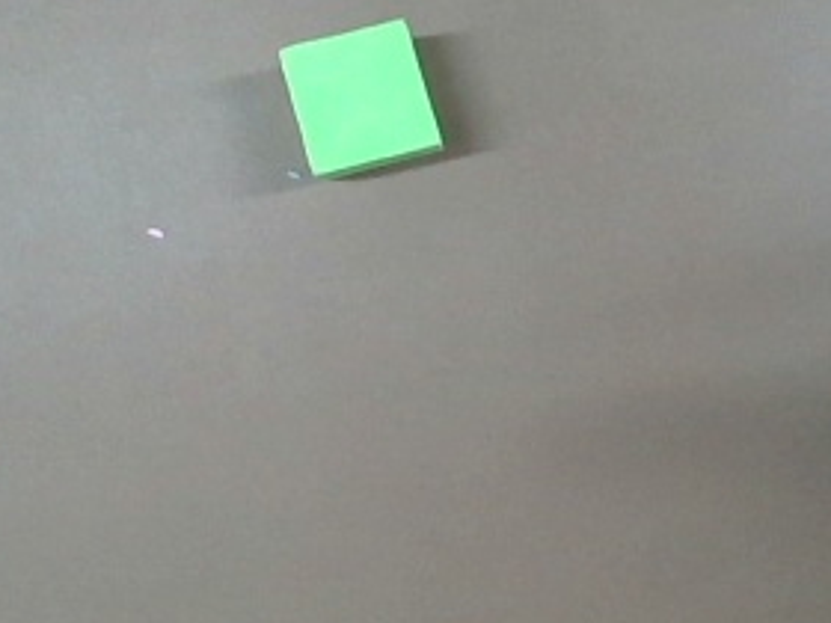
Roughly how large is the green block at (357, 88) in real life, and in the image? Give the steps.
Actual size ≈ 6.0 cm
Opposite edges: (343, 34), (378, 163)
Size in the image = √((378 - 343)² + (163 - 34)²) = 134 px
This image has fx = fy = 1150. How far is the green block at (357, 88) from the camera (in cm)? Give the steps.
Depth = focal length · actual size / size in the image = 1150 · 6.0 / 134 = 51.5 cm
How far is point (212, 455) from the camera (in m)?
0.593
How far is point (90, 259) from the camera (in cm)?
58.6
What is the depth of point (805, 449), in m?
0.591
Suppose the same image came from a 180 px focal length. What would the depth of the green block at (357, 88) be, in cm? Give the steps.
Depth = focal length · actual size / size in the image = 180 · 6.0 / 134 = 8.1 cm
